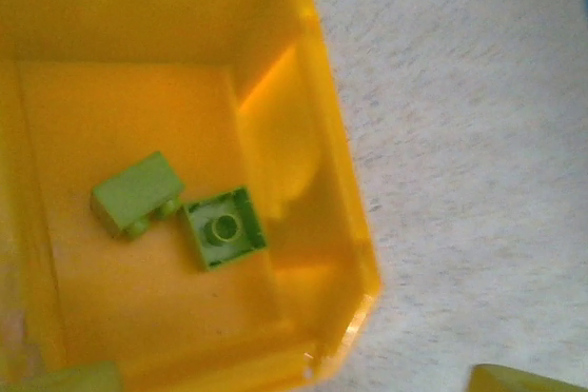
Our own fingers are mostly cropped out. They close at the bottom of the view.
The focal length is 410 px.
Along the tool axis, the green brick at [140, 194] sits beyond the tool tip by eight centimetres.
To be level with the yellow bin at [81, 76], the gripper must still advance thirteen centimetres.
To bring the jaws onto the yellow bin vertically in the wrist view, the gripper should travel five centimetres up.
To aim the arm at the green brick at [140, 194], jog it six centimetres left and one centimetre up.
